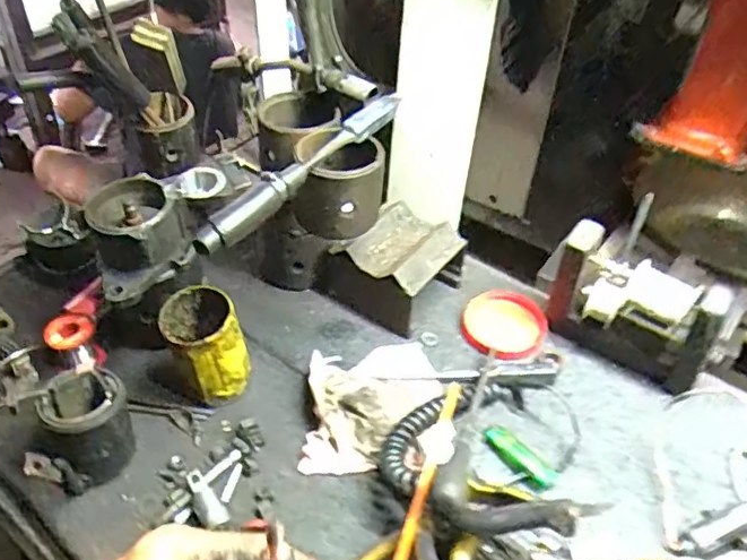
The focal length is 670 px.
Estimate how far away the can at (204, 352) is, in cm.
68.3
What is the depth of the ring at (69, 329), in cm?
73.0
